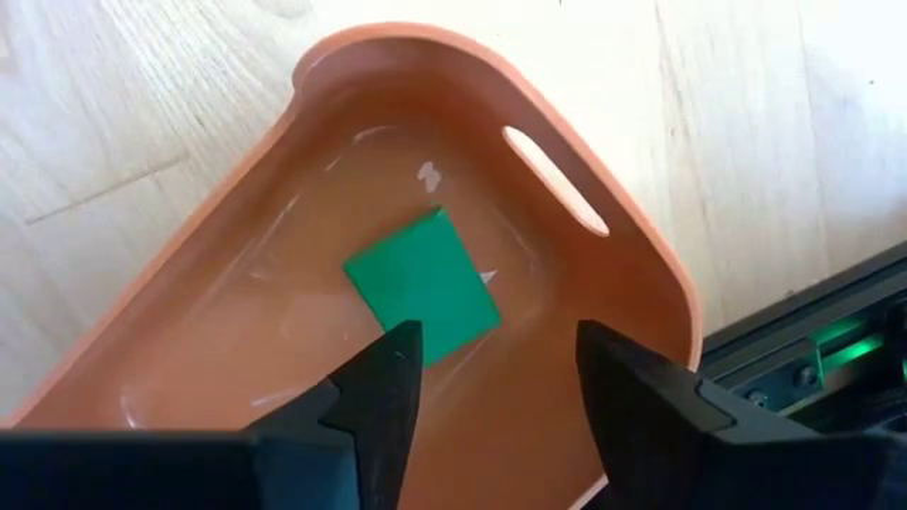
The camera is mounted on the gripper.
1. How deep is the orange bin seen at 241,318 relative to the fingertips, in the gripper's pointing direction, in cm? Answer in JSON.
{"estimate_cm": 2.6}
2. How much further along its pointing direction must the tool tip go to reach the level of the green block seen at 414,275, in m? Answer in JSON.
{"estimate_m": 0.030}
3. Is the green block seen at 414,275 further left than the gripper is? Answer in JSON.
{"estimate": true}
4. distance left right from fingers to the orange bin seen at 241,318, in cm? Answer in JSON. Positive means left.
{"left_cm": 7.5}
